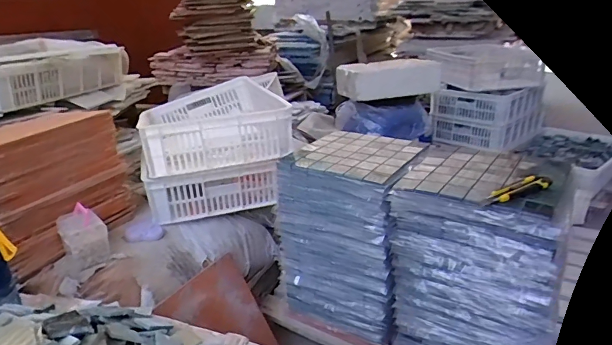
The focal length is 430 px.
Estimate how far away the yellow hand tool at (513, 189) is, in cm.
85.6
